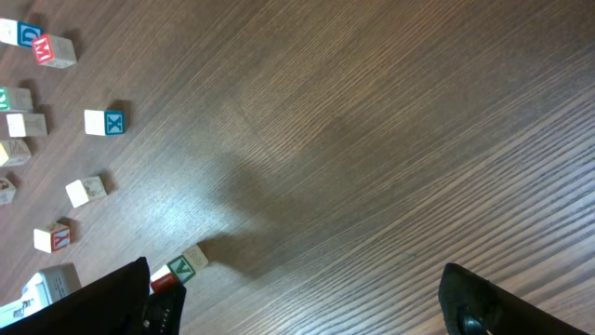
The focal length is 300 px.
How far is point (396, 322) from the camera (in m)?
0.327
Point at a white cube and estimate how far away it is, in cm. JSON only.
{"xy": [85, 190], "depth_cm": 38.9}
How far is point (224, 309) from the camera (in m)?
0.387
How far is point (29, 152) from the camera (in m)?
0.444
